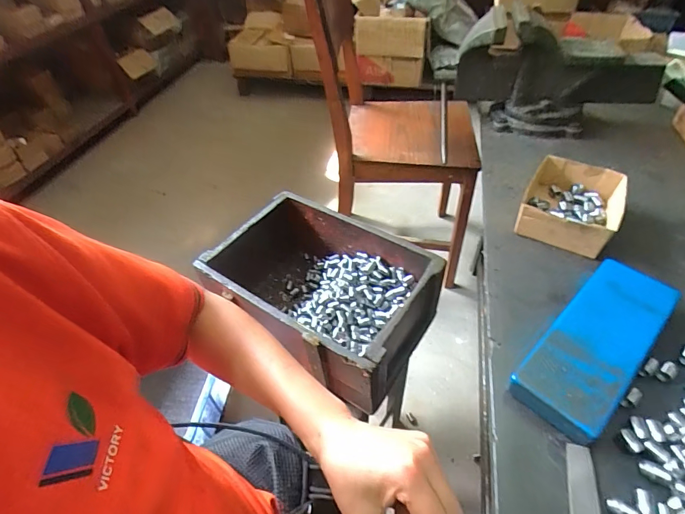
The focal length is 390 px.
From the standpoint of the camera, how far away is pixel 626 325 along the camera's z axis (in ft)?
1.468

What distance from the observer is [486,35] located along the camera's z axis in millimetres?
730

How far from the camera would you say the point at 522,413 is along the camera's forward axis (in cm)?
40.9

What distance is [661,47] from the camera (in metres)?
2.068

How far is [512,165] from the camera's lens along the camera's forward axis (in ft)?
2.404

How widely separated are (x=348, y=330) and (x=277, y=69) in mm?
2056

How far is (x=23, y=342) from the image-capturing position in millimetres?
192

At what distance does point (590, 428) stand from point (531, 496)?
0.083 m

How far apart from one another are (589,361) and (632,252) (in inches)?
8.93

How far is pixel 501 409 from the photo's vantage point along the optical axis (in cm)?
42.0

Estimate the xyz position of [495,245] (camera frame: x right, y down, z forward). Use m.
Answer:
(0.226, -0.017, 0.577)

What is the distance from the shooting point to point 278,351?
1.187 feet

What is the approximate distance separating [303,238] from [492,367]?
0.474m

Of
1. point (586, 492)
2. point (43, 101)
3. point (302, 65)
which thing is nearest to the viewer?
point (586, 492)

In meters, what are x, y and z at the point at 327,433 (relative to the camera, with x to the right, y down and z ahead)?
(-0.011, 0.140, 0.309)

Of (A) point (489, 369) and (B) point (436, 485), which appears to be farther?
(A) point (489, 369)

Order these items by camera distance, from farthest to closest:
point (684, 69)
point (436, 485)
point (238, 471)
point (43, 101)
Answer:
point (43, 101), point (684, 69), point (238, 471), point (436, 485)

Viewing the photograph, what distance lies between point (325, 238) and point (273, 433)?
410mm

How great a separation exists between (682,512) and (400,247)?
45.4 centimetres

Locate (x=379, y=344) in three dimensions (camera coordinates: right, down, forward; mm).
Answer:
(51, 118, 527)

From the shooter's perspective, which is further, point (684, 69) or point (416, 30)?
point (416, 30)

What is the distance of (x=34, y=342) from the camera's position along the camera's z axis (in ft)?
0.645

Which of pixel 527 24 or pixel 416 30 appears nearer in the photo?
pixel 527 24
